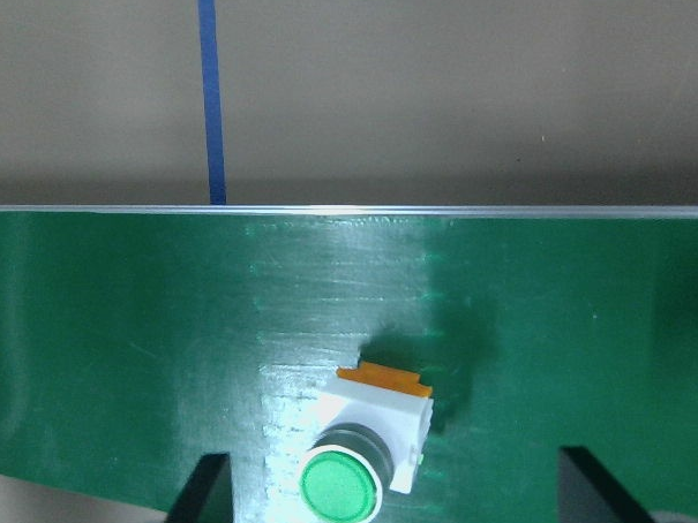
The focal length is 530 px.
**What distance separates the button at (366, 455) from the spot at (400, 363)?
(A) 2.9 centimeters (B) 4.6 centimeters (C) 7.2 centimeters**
(B) 4.6 centimeters

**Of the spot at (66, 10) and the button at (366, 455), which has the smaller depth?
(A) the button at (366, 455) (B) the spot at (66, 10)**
(A) the button at (366, 455)

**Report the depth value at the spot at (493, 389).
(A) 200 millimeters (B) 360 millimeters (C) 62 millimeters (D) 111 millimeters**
(A) 200 millimeters

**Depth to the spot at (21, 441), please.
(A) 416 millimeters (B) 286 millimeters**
(B) 286 millimeters

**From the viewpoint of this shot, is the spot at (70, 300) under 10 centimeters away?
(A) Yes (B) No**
(B) No

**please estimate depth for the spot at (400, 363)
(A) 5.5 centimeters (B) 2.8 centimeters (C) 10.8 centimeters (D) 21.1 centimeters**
(D) 21.1 centimeters

